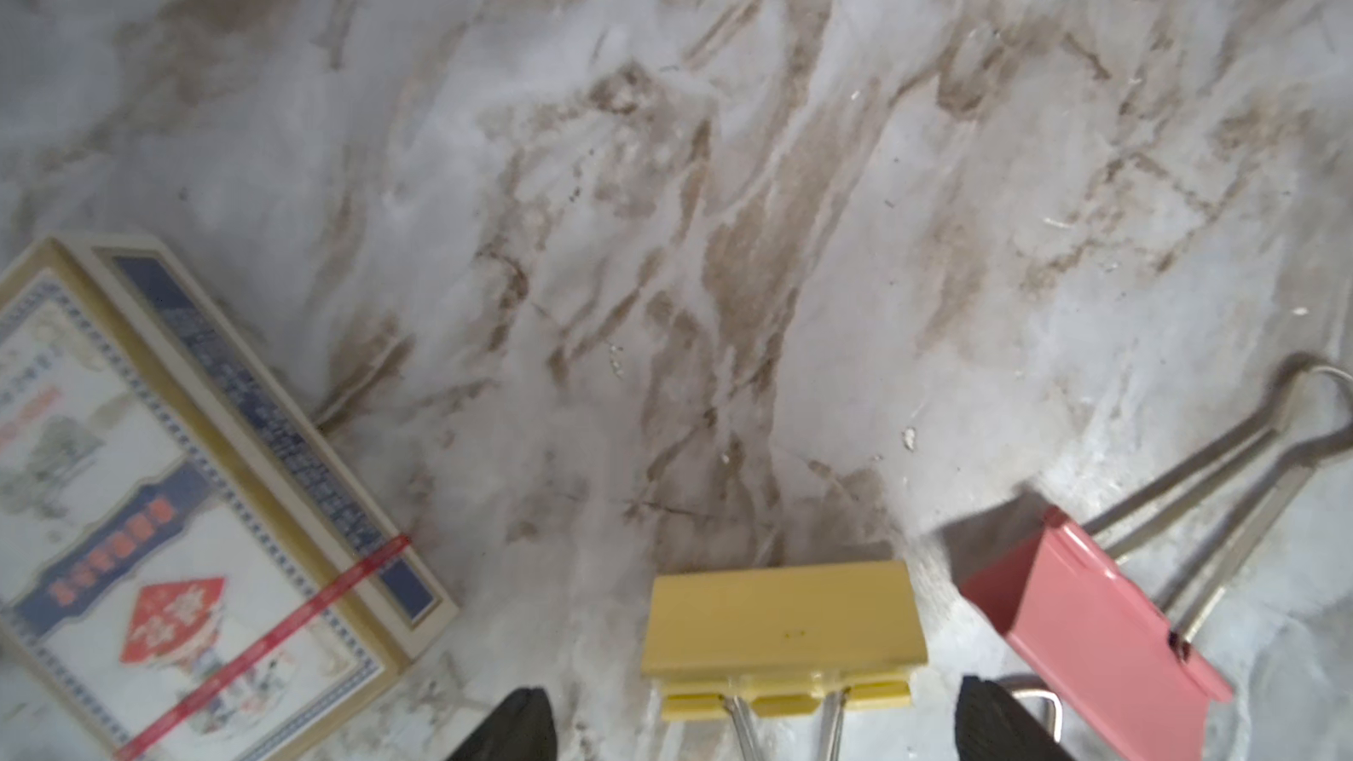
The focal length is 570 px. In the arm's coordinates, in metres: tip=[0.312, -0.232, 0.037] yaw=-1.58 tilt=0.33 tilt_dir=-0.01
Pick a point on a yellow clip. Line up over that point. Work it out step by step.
Yellow clip: at (781, 622)
Spot straight below the gripper: (756, 687)
Gap right in the image ~ 0.005 m
Gap up in the image ~ 0.009 m
Image right, in the arm's axes = (cos(yaw), sin(yaw)) = (cos(-1.58), sin(-1.58)) = (-0.009, -1.000)
Image up, in the arm's axes = (-sin(yaw), cos(yaw)) = (1.000, -0.009)
Move = gap right * image right + gap up * image up = 0.005 * (-0.009, -1.000) + 0.009 * (1.000, -0.009) = (0.009, -0.005) m
Target = tip + move = (0.312, -0.232) + (0.009, -0.005) = (0.321, -0.237) m
Length of the move = sqrt(0.009**2 + (-0.005)**2) = 0.010 m
Lined up before the move (within 0.02 m)? 0.010 < 0.02, so yes
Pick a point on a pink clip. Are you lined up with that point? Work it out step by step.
Pink clip: at (1099, 626)
Spot straight below the gripper: (756, 687)
Gap right in the image ~ 0.063 m
Gap up in the image ~ 0.008 m
Image right, in the arm's axes = (cos(yaw), sin(yaw)) = (cos(-1.58), sin(-1.58)) = (-0.009, -1.000)
Image up, in the arm's axes = (-sin(yaw), cos(yaw)) = (1.000, -0.009)
Move = gap right * image right + gap up * image up = 0.063 * (-0.009, -1.000) + 0.008 * (1.000, -0.009) = (0.007, -0.063) m
Target = tip + move = (0.312, -0.232) + (0.007, -0.063) = (0.319, -0.295) m
Length of the move = sqrt(0.007**2 + (-0.063)**2) = 0.063 m
Lined up (within 0.02 m)? 0.063 >= 0.02, so no
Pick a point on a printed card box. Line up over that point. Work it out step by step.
Printed card box: at (153, 512)
Spot straight below the gripper: (756, 687)
Gap right in the image ~ -0.102 m
Gap up in the image ~ 0.030 m
Image right, in the arm's axes = (cos(yaw), sin(yaw)) = (cos(-1.58), sin(-1.58)) = (-0.009, -1.000)
Image up, in the arm's axes = (-sin(yaw), cos(yaw)) = (1.000, -0.009)
Move = gap right * image right + gap up * image up = -0.102 * (-0.009, -1.000) + 0.030 * (1.000, -0.009) = (0.031, 0.102) m
Target = tip + move = (0.312, -0.232) + (0.031, 0.102) = (0.343, -0.130) m
Length of the move = sqrt(0.031**2 + 0.102**2) = 0.107 m
Lined up before the move (within 0.02 m)? 0.107 >= 0.02, so no
